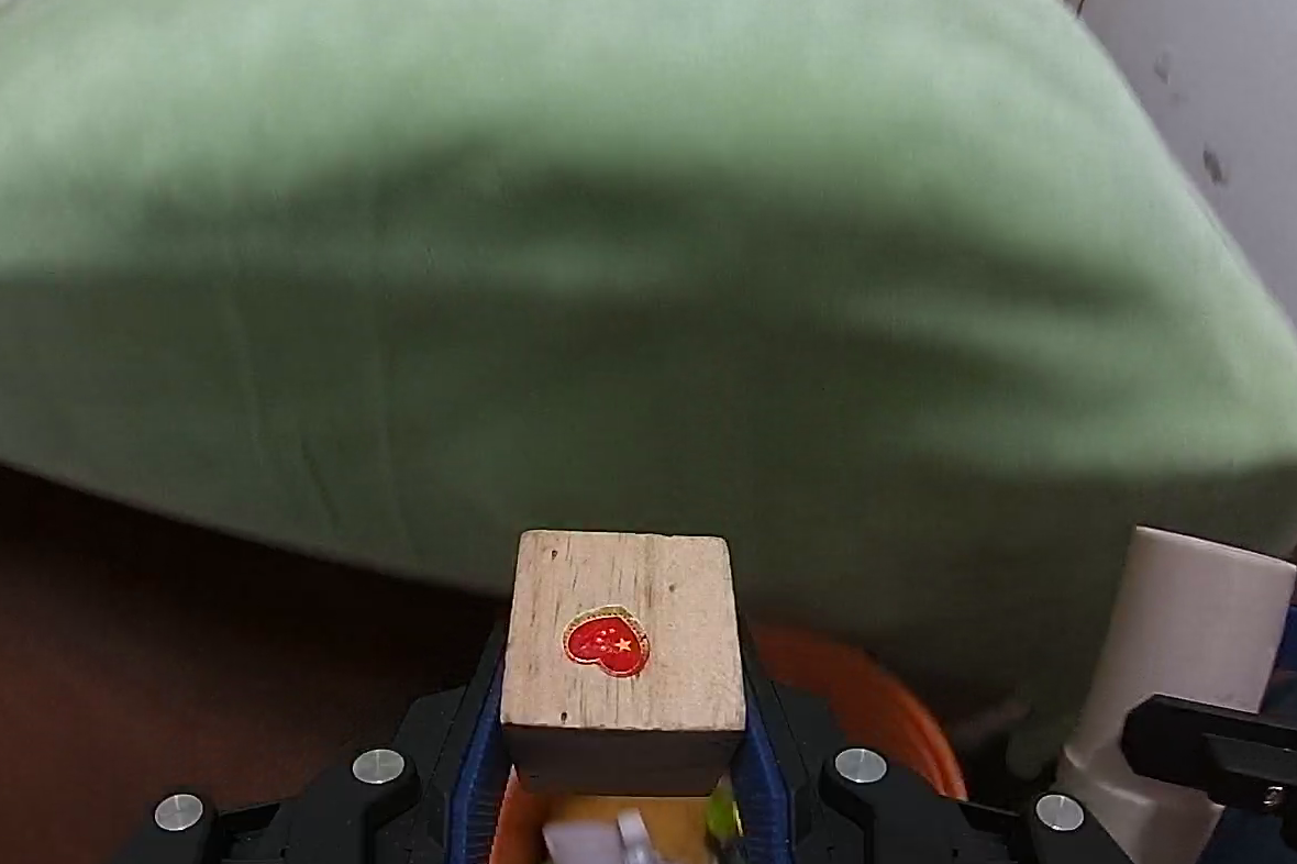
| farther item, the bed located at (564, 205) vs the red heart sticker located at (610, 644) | The bed. |
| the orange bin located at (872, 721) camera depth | 34 cm. |
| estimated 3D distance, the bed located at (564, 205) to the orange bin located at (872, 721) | 31 cm. |
